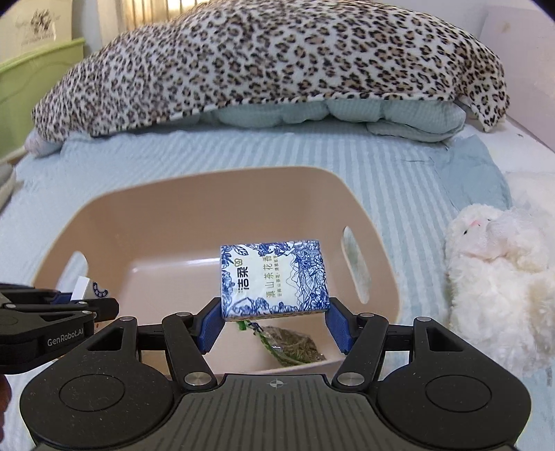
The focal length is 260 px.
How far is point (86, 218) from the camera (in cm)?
23.7
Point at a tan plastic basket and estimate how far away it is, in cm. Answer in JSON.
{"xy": [167, 201], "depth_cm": 26.9}
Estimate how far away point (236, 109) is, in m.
0.575
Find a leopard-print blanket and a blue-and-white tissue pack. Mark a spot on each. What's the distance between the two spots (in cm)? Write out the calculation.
Leopard-print blanket: pixel (278, 66), depth ≈ 47.4 cm
Blue-and-white tissue pack: pixel (274, 279), depth ≈ 13.2 cm
Gap across the image ≈ 40.6 cm
Depth gap = 47.4 − 13.2 = 34.2 cm
Total distance = √(gap across the image² + depth gap²) = √(40.6² + 34.2²) = 53.1 cm
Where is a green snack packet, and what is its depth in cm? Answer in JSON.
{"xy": [291, 343], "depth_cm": 20.5}
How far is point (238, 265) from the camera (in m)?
0.135
